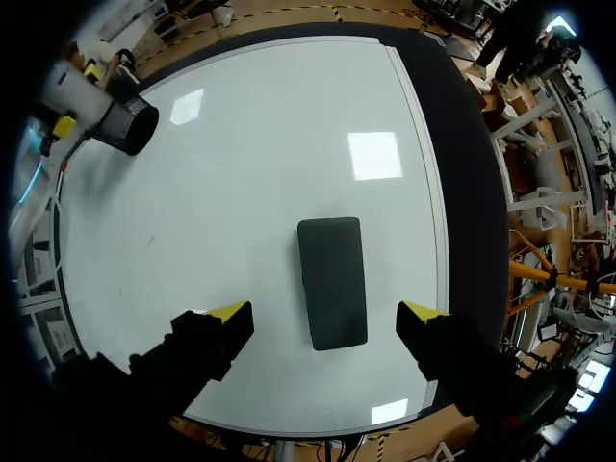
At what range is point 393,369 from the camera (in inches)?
7.47

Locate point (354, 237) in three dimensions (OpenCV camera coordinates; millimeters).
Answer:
(25, 4, 151)

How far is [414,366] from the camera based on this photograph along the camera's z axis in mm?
190

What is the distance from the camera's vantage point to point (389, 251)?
0.191 m

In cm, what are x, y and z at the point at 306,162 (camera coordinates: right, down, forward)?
(-1.4, -6.8, 19.0)

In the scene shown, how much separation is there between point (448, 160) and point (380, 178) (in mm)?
96

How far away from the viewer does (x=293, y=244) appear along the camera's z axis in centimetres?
18.9

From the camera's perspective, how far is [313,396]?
188mm

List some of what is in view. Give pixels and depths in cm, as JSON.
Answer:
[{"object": "eraser", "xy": [333, 280], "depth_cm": 14.8}]

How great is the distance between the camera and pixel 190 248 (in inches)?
7.36

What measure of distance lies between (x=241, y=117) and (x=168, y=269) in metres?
0.193

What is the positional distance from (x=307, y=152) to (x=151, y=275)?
0.241 m

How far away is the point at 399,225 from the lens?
7.53 inches

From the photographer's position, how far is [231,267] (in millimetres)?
188

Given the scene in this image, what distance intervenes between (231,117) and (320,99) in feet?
0.337
